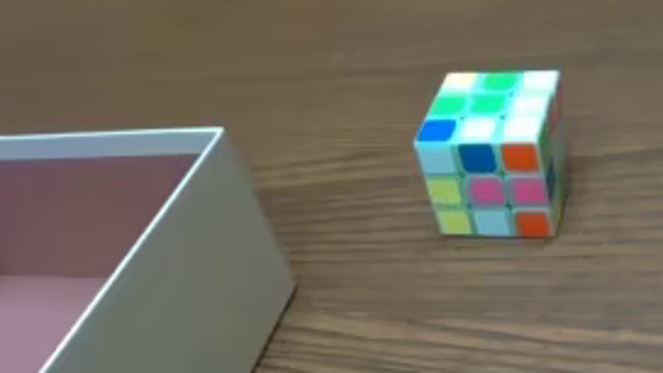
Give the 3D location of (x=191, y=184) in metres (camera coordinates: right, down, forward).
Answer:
(-0.051, -0.001, 0.305)

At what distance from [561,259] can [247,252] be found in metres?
0.14

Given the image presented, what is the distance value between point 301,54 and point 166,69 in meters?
0.11

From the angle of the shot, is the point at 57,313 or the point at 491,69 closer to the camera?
the point at 57,313

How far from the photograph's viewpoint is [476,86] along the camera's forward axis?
1.192ft

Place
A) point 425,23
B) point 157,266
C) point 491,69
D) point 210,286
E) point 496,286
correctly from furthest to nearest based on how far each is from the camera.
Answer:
point 425,23
point 491,69
point 496,286
point 210,286
point 157,266

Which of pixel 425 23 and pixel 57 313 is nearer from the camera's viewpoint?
pixel 57 313

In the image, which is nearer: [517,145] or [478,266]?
[517,145]

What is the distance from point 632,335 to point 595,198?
8.6cm

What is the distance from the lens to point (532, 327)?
12.44 inches

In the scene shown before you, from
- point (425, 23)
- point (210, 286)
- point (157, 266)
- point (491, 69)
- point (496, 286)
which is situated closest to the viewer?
point (157, 266)

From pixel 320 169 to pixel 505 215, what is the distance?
0.437ft

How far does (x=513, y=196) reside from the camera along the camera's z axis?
34.4cm

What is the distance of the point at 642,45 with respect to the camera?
0.46 m

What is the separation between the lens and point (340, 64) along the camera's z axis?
1.807 feet

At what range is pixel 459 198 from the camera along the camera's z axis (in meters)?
0.36

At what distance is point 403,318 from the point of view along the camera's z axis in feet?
1.13

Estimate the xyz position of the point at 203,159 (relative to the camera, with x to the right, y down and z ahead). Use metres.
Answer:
(-0.047, -0.010, 0.312)

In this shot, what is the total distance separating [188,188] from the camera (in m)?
0.30

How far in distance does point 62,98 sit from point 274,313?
35.2 centimetres

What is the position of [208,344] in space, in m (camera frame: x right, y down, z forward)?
(-0.046, 0.061, 0.316)

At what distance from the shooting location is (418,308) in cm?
34.5
